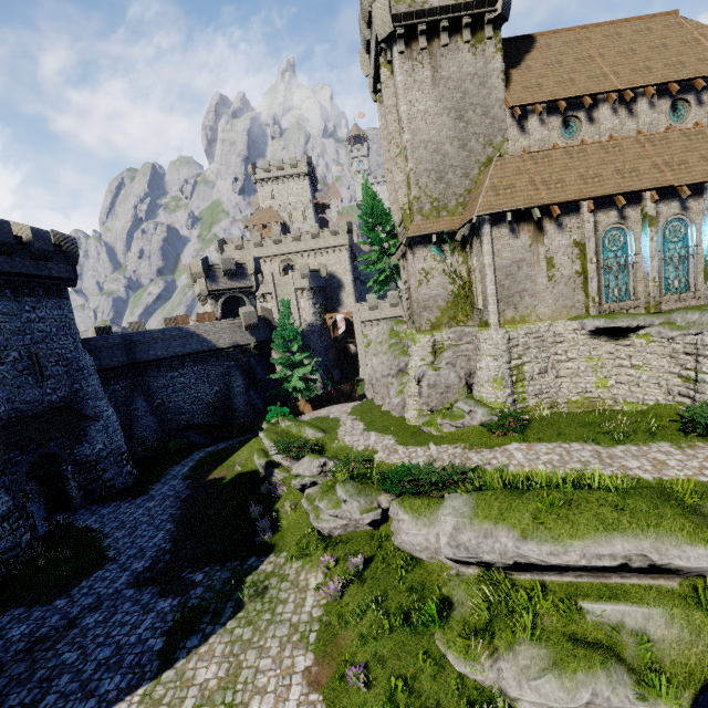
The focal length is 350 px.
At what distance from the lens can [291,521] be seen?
54.5 feet

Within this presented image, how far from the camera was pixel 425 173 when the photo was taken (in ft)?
66.4

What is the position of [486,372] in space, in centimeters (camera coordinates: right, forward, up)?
(662, 1773, -91)

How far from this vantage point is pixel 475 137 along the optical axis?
20.0 m

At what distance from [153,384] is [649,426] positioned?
34001 millimetres

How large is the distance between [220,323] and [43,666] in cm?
2592

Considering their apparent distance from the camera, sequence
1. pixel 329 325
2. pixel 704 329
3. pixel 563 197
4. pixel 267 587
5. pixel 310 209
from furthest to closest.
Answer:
pixel 310 209 → pixel 329 325 → pixel 563 197 → pixel 704 329 → pixel 267 587

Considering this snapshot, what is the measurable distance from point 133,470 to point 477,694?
25541 millimetres

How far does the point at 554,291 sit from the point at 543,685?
52.3ft

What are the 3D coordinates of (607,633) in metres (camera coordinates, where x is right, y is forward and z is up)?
(5.52, 7.70, -6.08)

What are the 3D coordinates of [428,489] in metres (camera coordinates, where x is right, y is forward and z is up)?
(2.72, 12.90, -4.94)

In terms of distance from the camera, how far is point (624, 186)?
673 inches

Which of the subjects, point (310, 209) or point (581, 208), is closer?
point (581, 208)

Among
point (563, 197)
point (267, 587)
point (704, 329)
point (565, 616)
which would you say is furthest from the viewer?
point (563, 197)

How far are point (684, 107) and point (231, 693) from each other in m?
33.0

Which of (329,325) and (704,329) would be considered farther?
(329,325)

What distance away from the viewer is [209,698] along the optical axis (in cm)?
910

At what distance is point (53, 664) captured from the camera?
10.9 meters

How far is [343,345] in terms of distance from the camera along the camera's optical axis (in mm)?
57406

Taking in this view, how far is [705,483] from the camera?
10.4m

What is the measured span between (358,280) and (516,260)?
204 ft

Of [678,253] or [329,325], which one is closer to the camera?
[678,253]

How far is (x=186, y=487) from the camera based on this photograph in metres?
22.7
